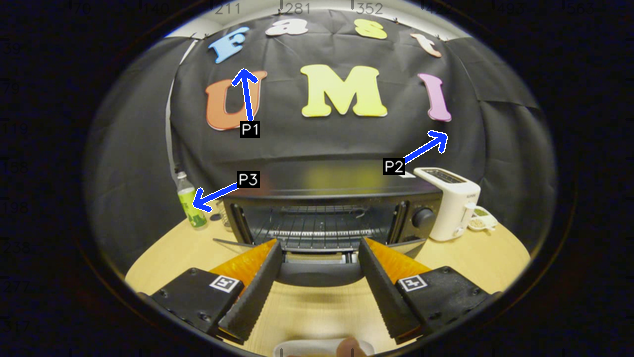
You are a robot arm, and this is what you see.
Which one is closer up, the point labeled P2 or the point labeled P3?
The point labeled P3.

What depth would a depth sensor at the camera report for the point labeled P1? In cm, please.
48.3cm.

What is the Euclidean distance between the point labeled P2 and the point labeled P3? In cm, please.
104.8cm.

